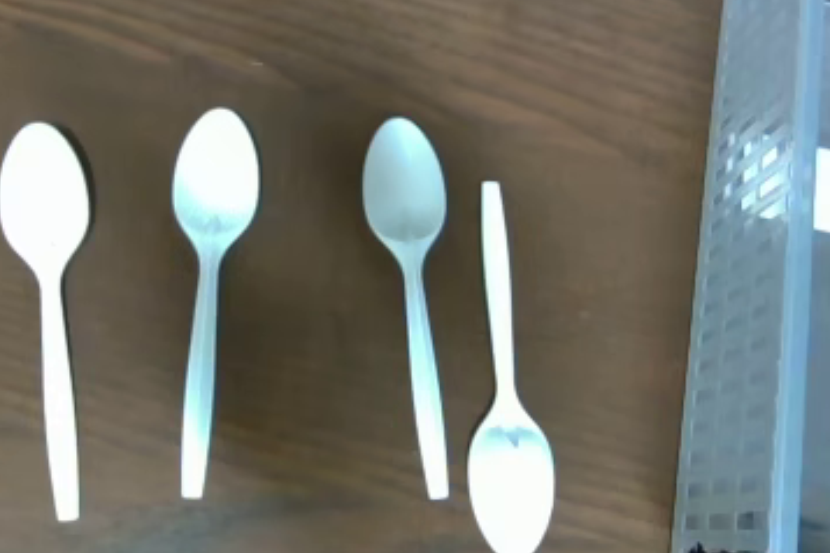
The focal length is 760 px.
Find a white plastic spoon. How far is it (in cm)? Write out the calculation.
Pixel: (43, 177)
Edges: (36, 123), (69, 519)
Apparent size = sqrt((69 - 36)^2 + (519 - 123)^2) = 397 px
Physical size ≈ 17.1 cm
Distance from the camera = focal length * physical size / apparent size = 760 * 17.1 / 397 = 32.7 cm
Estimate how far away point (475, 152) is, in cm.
35.7
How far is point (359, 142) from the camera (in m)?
0.353
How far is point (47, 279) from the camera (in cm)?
32.0
